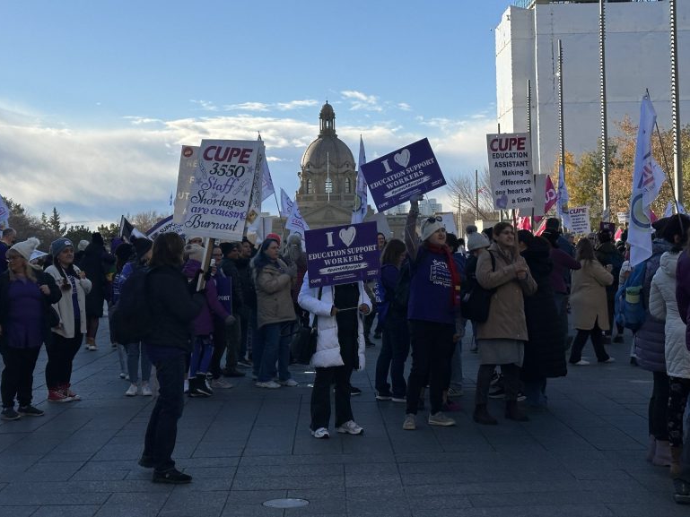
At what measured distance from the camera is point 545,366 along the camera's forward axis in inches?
393

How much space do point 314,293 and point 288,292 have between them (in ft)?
10.7

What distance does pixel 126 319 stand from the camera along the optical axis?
723 cm

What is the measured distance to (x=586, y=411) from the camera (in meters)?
9.94

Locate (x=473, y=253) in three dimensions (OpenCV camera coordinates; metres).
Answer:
(1.26, -0.05, 9.93)

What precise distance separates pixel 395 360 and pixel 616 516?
4.65 meters

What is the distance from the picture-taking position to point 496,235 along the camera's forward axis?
9313 mm

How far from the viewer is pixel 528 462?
7.62 m

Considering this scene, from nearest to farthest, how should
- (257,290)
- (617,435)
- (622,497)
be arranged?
(622,497), (617,435), (257,290)

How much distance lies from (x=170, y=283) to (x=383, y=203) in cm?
498

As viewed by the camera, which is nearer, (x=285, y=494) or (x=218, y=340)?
(x=285, y=494)

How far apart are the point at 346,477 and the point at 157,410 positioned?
1.46 m

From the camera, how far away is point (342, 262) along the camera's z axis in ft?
29.8

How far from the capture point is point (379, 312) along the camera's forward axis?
11073 mm

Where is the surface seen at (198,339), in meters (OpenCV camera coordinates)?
(-1.70, 0.94, 11.62)

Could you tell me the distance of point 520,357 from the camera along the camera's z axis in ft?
31.0

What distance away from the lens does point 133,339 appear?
7.22 metres

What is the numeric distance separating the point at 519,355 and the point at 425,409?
1348 mm

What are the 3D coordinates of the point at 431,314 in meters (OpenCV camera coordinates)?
(0.75, 0.50, 8.81)

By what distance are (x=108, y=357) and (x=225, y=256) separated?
12.7ft

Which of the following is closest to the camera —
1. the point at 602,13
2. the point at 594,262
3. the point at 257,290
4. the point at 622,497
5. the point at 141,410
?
the point at 622,497

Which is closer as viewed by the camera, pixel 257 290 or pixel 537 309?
pixel 537 309

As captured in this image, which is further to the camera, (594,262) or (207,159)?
(594,262)
